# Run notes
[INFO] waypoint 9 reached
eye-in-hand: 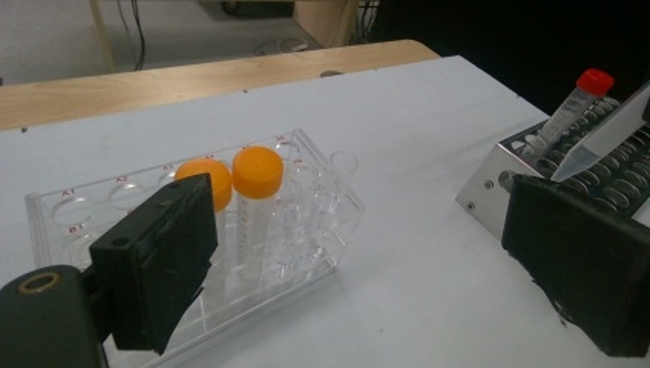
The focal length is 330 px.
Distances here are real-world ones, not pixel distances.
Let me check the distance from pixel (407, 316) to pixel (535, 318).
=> 10.6 cm
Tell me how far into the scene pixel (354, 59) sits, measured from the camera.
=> 53.4 cm
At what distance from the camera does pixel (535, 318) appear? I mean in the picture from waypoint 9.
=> 25.3 cm
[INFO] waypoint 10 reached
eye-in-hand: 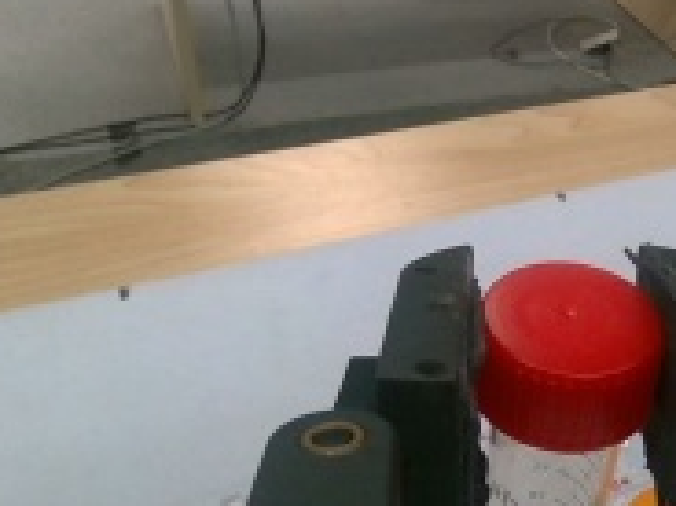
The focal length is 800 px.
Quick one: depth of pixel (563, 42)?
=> 194.8 cm
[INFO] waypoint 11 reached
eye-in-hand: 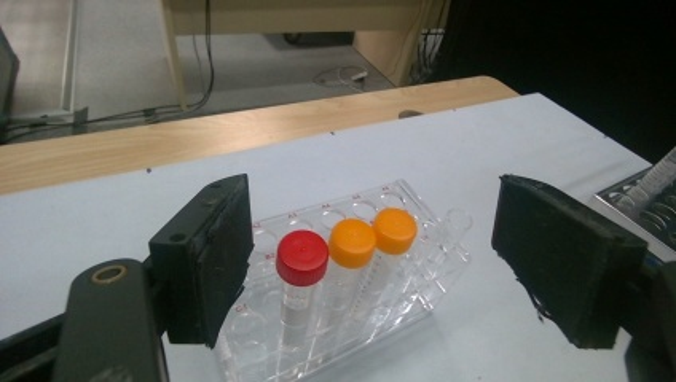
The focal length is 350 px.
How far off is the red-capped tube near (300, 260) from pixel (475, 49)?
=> 142.8 cm
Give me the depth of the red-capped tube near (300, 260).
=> 13.3 cm
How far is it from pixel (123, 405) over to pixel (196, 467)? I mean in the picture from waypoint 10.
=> 3.9 cm
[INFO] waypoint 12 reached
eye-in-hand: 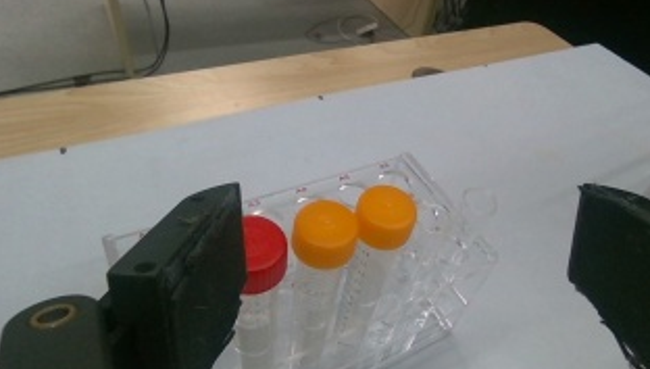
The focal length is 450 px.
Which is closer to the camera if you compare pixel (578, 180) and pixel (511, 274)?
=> pixel (511, 274)
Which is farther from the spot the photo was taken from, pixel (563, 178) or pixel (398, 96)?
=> pixel (398, 96)
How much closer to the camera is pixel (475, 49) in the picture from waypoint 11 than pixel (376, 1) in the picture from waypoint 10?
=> 77.6 cm
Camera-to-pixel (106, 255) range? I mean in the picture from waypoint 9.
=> 5.9 cm
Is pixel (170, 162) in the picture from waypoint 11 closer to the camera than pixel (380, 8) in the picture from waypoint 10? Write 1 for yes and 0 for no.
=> 1
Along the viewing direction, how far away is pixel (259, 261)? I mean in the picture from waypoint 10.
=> 34.7 cm
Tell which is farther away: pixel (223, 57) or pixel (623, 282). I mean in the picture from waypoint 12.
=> pixel (223, 57)
